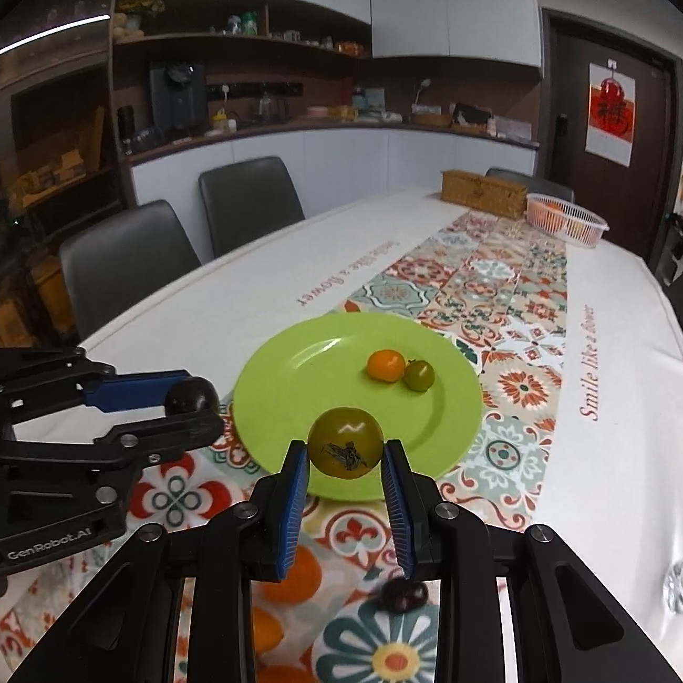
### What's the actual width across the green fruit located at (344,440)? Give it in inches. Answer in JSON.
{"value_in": 1.1}

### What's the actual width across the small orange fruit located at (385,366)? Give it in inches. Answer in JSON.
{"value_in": 1.3}

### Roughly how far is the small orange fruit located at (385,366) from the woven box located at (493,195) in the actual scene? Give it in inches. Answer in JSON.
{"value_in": 30.6}

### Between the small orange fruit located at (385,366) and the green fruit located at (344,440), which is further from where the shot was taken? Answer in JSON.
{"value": "small orange fruit"}

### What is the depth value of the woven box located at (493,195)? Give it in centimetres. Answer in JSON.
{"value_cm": 76.7}

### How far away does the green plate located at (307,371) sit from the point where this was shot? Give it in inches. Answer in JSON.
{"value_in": 12.5}

